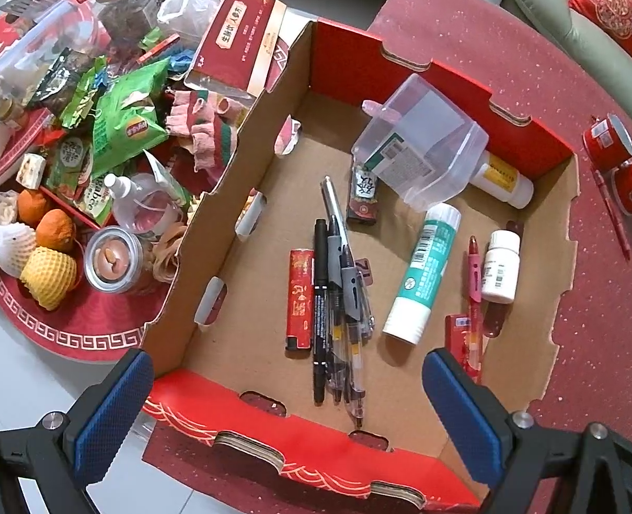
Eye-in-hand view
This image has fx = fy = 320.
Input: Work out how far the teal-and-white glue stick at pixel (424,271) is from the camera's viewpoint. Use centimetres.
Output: 22.8
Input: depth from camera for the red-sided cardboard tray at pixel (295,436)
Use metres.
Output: 0.192
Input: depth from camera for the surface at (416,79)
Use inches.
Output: 8.1
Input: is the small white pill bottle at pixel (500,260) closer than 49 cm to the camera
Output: Yep.
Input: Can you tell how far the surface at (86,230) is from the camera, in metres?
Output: 0.398
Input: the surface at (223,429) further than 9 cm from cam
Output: Yep.
